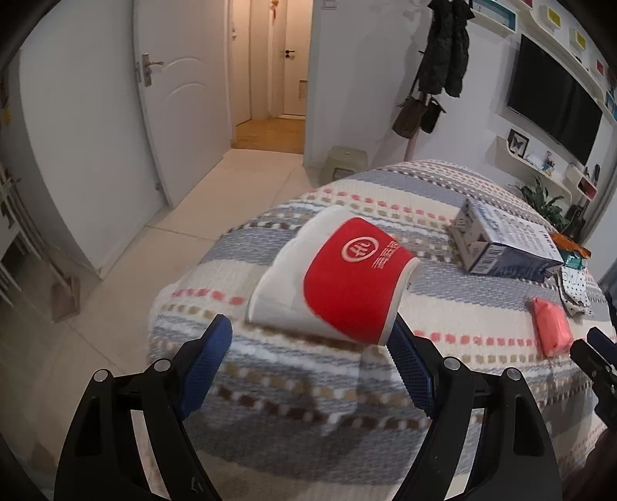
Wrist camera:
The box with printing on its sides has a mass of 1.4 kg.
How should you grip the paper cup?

Gently, so it isn't crushed.

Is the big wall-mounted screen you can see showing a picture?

No, the screen is dark.

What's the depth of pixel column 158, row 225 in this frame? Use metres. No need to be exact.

1.3 m

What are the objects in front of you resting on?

They are on a surface covered with a striped, patterned cloth.

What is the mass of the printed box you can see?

The printed box has a mass of 1.4 kg.

